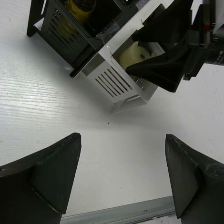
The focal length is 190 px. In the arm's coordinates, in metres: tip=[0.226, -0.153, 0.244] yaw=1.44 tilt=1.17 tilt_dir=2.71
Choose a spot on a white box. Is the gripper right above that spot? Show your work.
White box: at (118, 86)
Spot straight below the gripper: (54, 145)
Gap right in the image ≈ 0.076 m
Gap up in the image ≈ 0.098 m
Image right, in the arm's axes = (cos(yaw), sin(yaw)) = (cos(1.44), sin(1.44)) = (0.130, 0.991)
Image up, in the arm's axes = (-sin(yaw), cos(yaw)) = (-0.991, 0.130)
Move = gap right × image right + gap up × image up = 0.076 × (0.130, 0.991) + 0.098 × (-0.991, 0.130) = (-0.087, 0.088) m
Goal = tip + move = (0.226, -0.153) + (-0.087, 0.088) = (0.139, -0.065) m
Length of the move = √((-0.087)² + 0.088²) = 0.124 m
Lined up (within 0.02 m)? 0.124 ≥ 0.02, so no
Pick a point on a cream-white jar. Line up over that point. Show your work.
Cream-white jar: at (135, 53)
Spot straight below the gripper: (54, 145)
Gap right in the image ≈ 0.078 m
Gap up in the image ≈ 0.137 m
Image right, in the arm's axes = (cos(yaw), sin(yaw)) = (cos(1.44), sin(1.44)) = (0.130, 0.991)
Image up, in the arm's axes = (-sin(yaw), cos(yaw)) = (-0.991, 0.130)
Move = gap right × image right + gap up × image up = 0.078 × (0.130, 0.991) + 0.137 × (-0.991, 0.130) = (-0.126, 0.095) m
Goal = tip + move = (0.226, -0.153) + (-0.126, 0.095) = (0.100, -0.058) m
Length of the move = √((-0.126)² + 0.095²) = 0.158 m
Already lined up (within 0.02 m)? 0.158 ≥ 0.02, so no
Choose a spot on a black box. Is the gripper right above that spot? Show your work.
Black box: at (58, 31)
Spot straight below the gripper: (54, 145)
Gap right in the image ≈ -0.024 m, after correcting for the viewing angle (in raw pixels, the point is right of the landing spot)
Gap up in the image ≈ 0.175 m
Image right, in the arm's axes = (cos(yaw), sin(yaw)) = (cos(1.44), sin(1.44)) = (0.130, 0.991)
Image up, in the arm's axes = (-sin(yaw), cos(yaw)) = (-0.991, 0.130)
Move = gap right × image right + gap up × image up = -0.024 × (0.130, 0.991) + 0.175 × (-0.991, 0.130) = (-0.177, -0.001) m
Goal = tip + move = (0.226, -0.153) + (-0.177, -0.001) = (0.049, -0.154) m
Length of the move = √((-0.177)² + (-0.001)²) = 0.177 m
Lined up (within 0.02 m)? 0.177 ≥ 0.02, so no
